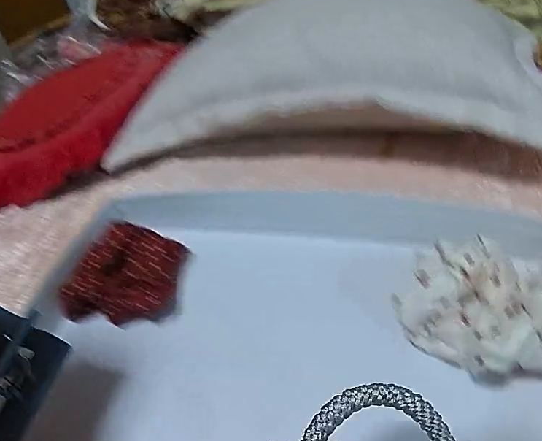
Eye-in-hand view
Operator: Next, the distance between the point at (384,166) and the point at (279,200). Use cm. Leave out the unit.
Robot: 10.3
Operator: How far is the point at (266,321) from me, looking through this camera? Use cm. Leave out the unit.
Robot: 25.2
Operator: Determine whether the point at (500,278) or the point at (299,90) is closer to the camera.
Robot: point at (500,278)
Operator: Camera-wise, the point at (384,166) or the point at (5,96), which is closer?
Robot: point at (384,166)
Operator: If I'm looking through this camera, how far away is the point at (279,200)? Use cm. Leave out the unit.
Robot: 30.0
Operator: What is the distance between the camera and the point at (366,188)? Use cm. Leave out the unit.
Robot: 33.2
